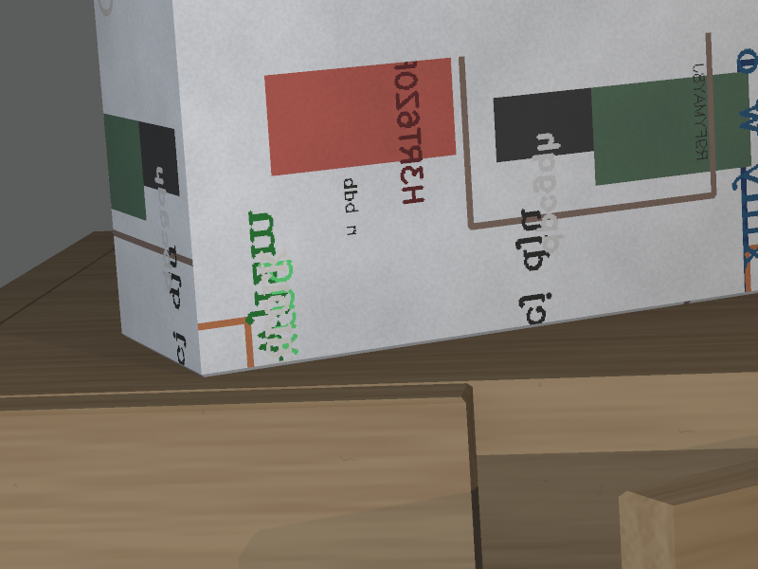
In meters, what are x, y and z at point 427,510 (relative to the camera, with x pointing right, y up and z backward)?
(0.010, -0.045, -0.433)

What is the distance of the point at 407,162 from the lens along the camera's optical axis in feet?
1.553

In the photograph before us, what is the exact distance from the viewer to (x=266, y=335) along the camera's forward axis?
465 millimetres

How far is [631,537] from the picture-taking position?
35.5cm

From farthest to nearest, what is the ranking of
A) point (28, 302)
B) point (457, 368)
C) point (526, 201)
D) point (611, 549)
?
point (611, 549)
point (28, 302)
point (526, 201)
point (457, 368)

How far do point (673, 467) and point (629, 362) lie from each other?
0.740ft

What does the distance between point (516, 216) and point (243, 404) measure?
0.086 metres

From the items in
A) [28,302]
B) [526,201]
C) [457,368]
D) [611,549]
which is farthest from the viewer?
[611,549]

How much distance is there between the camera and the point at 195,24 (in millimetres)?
450

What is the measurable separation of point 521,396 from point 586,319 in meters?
0.061

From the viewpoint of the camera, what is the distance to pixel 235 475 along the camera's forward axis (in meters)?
0.437

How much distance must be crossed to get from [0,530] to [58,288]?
0.146 metres

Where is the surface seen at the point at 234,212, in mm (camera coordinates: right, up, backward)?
(-30, 15, -459)

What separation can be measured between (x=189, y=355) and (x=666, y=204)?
0.116 m

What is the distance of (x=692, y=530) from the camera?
1.138 feet

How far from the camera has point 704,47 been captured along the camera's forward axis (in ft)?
1.639

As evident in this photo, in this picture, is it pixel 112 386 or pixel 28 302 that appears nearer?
pixel 112 386

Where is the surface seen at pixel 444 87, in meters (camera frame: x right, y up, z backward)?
(0.014, 0.043, -0.474)

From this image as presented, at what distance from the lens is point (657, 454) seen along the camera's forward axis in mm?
669

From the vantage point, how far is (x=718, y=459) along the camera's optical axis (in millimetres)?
666

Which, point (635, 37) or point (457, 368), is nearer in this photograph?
point (457, 368)

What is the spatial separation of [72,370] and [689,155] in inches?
5.83
